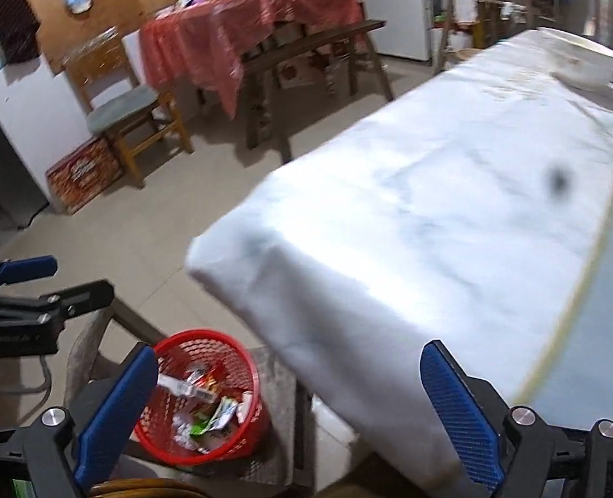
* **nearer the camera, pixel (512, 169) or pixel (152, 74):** pixel (512, 169)
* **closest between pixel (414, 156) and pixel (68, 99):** pixel (414, 156)
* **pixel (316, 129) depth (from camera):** 172 cm
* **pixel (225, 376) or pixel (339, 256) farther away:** pixel (225, 376)
